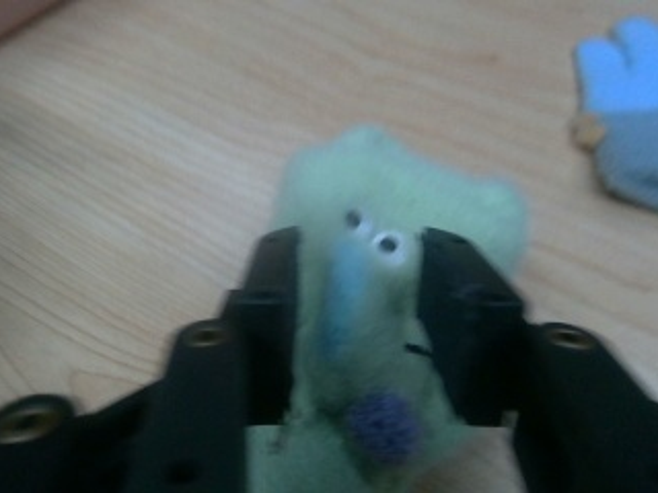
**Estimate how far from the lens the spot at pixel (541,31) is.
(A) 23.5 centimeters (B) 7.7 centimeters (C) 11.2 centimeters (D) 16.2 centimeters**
A

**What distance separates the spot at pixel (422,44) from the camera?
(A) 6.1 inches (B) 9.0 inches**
B

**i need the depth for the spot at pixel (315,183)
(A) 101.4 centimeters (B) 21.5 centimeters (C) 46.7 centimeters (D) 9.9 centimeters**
D

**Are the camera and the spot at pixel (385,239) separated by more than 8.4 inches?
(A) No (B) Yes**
A

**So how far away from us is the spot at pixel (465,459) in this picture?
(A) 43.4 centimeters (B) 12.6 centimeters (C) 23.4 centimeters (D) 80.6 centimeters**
B

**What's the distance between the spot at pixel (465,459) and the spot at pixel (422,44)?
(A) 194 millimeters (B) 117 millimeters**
A

